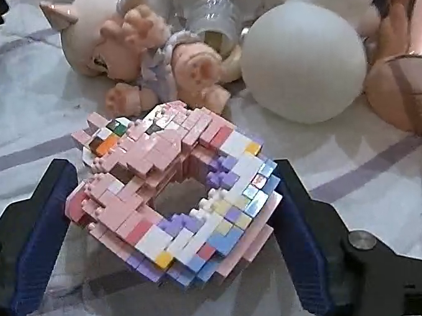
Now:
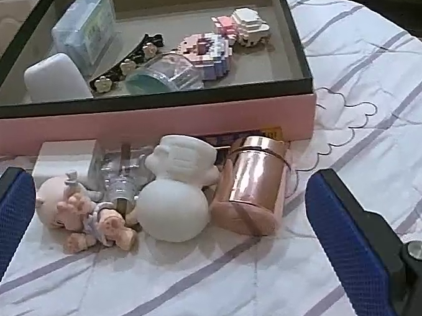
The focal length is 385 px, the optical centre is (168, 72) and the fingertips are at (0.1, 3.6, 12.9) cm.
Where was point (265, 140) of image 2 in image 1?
out of view
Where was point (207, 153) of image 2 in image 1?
out of view
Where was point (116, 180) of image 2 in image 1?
[207, 3]
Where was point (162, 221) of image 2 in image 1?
[289, 76]
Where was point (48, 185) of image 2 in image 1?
out of view
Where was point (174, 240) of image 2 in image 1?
[298, 118]
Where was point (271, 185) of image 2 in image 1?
out of view
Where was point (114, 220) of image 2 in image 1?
[206, 60]
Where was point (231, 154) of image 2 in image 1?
out of view
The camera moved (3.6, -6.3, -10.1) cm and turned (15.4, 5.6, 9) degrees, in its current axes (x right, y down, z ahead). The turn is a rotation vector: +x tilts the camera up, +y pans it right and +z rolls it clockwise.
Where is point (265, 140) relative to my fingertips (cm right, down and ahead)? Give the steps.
In image 1: out of view, so can't triangulate
Estimated depth ≈ 23.8 cm
Right of the camera ≈ 6.2 cm
Down from the camera ≈ 4.4 cm
From the fingertips = (right, down, depth) − fingertips = (6.2, 4.4, 23.8) − (0.1, 3.6, 12.9) = (6.1, 0.8, 10.9) cm
Between the fingers? no
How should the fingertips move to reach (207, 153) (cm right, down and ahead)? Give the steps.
In image 1: out of view, so can't triangulate
Estimated depth ≈ 24.1 cm
Right of the camera = (x − centre x) × depth ÷ focal length = (207 − 168) × 24.1 ÷ 385 = 2.4 cm
Down from the camera = (y − centre y) × depth ÷ focal length = (153 − 72) × 24.1 ÷ 385 = 5.1 cm
From the fingertips = (right, down, depth) − fingertips = (2.4, 5.1, 24.1) − (0.1, 3.6, 12.9) = (2.3, 1.5, 11.2) cm
Between the fingers? no
